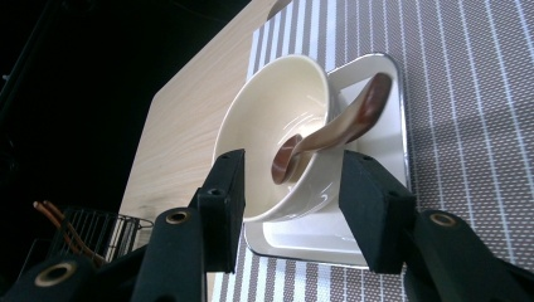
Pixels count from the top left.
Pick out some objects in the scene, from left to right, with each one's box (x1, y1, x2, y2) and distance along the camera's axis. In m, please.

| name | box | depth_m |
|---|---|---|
| wooden chopsticks | [33, 200, 107, 267] | 0.385 |
| striped placemat | [213, 0, 534, 301] | 0.166 |
| white metal tray | [244, 53, 409, 268] | 0.204 |
| brown wooden spoon | [271, 73, 392, 184] | 0.116 |

